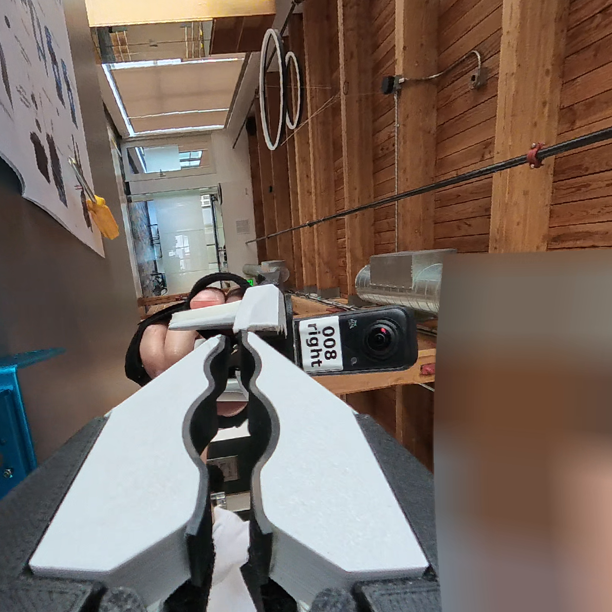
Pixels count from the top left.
Measured from the camera, pixel [20, 494] is 6.4 cm away.
Judging by eye, pixel [11, 477] is 10.9 cm from the camera.
The estimated distance from pixel [11, 477] to pixel [189, 592] is 22.0 cm.
Measured from the camera, pixel [189, 592] is 26.1 cm away.
Of the pair pixel [8, 300] and pixel [451, 171], the one farther out is pixel [451, 171].
A string stretched from pixel [328, 326] to pixel [451, 171] would measure 387.3 cm.
Relative to the camera, pixel [555, 34] sits at a depth of 284.2 cm.
